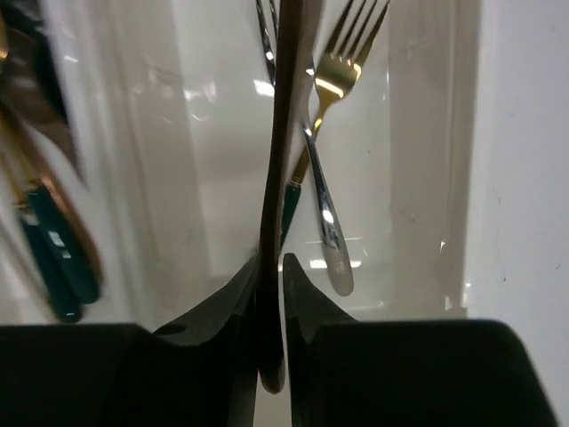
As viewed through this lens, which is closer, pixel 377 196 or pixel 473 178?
pixel 473 178

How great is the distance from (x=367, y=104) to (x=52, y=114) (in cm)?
17.4

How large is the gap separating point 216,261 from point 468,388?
21.3 cm

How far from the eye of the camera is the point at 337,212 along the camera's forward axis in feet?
0.73

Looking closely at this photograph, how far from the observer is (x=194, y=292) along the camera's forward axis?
0.21 meters

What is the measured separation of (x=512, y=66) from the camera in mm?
207

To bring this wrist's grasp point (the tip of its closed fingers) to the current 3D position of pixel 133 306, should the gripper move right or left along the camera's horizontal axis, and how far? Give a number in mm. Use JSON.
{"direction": "left", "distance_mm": 55}

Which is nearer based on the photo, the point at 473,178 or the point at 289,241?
the point at 473,178

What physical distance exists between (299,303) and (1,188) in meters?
0.21

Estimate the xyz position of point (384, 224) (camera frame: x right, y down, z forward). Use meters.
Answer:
(0.063, 0.005, 0.226)

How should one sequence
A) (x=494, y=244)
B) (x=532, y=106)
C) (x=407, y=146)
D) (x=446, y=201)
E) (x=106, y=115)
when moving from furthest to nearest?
(x=494, y=244) > (x=532, y=106) > (x=407, y=146) > (x=446, y=201) > (x=106, y=115)

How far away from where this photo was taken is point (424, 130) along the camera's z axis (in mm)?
166

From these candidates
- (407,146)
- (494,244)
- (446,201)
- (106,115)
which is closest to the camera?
(106,115)

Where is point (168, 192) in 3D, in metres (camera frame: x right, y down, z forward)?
(-0.058, -0.012, 0.173)

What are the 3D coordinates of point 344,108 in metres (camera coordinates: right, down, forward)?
(0.034, -0.063, 0.206)

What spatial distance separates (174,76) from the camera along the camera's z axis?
19.3 cm

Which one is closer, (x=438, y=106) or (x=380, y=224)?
(x=438, y=106)

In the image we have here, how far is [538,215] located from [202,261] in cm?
22.4

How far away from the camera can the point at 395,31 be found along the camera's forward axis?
0.613ft

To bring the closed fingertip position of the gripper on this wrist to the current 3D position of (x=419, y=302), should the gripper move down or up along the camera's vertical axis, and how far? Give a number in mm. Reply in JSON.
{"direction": "down", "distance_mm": 29}

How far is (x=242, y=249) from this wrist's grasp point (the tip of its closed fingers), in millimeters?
85

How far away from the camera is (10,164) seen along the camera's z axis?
7.92 inches

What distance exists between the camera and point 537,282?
0.24 meters

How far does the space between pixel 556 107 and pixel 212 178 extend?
21.6 centimetres

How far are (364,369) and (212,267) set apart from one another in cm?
21.1

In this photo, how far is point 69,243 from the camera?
0.21 m

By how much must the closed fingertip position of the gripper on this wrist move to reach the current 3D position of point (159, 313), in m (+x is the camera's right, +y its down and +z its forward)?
(-0.050, 0.023, 0.002)
